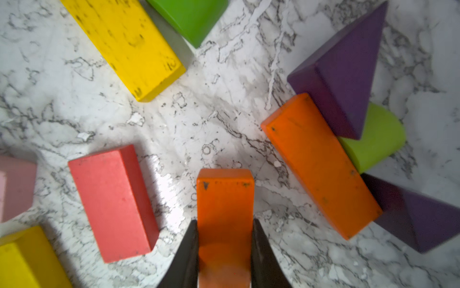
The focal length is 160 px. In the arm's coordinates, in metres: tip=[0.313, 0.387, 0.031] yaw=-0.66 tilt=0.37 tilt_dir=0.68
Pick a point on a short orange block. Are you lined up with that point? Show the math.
Short orange block: at (225, 199)
Spot straight below the gripper: (225, 232)
Error right in the picture: about -0.001 m
Error up in the picture: about 0.024 m
Picture right, in the arm's axes = (cos(yaw), sin(yaw)) = (cos(-0.66), sin(-0.66)) = (0.790, -0.613)
Picture up, in the arm's axes = (-sin(yaw), cos(yaw)) = (0.613, 0.790)
Move = error right * picture right + error up * picture up = -0.001 * (0.790, -0.613) + 0.024 * (0.613, 0.790) = (0.014, 0.020) m
New position = tip + move = (0.313, 0.387) + (0.014, 0.020) = (0.327, 0.407) m
Distance to move = sqrt(0.014^2 + 0.020^2) = 0.024 m
Lined up (within 0.02 m)? 0.024 >= 0.02, so no
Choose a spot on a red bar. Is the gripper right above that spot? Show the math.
Red bar: at (112, 202)
Spot straight below the gripper: (225, 232)
Error right in the picture: about -0.063 m
Error up in the picture: about 0.018 m
Picture right, in the arm's axes = (cos(yaw), sin(yaw)) = (cos(-0.66), sin(-0.66)) = (0.790, -0.613)
Picture up, in the arm's axes = (-sin(yaw), cos(yaw)) = (0.613, 0.790)
Move = error right * picture right + error up * picture up = -0.063 * (0.790, -0.613) + 0.018 * (0.613, 0.790) = (-0.039, 0.053) m
New position = tip + move = (0.313, 0.387) + (-0.039, 0.053) = (0.274, 0.440) m
Distance to move = sqrt((-0.039)^2 + 0.053^2) = 0.066 m
Lined up (within 0.02 m)? 0.066 >= 0.02, so no
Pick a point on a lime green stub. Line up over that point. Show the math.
Lime green stub: at (375, 139)
Spot straight below the gripper: (225, 232)
Error right in the picture: about 0.085 m
Error up in the picture: about 0.051 m
Picture right, in the arm's axes = (cos(yaw), sin(yaw)) = (cos(-0.66), sin(-0.66)) = (0.790, -0.613)
Picture up, in the arm's axes = (-sin(yaw), cos(yaw)) = (0.613, 0.790)
Move = error right * picture right + error up * picture up = 0.085 * (0.790, -0.613) + 0.051 * (0.613, 0.790) = (0.098, -0.012) m
New position = tip + move = (0.313, 0.387) + (0.098, -0.012) = (0.411, 0.375) m
Distance to move = sqrt(0.098^2 + (-0.012)^2) = 0.099 m
Already lined up (within 0.02 m)? 0.099 >= 0.02, so no
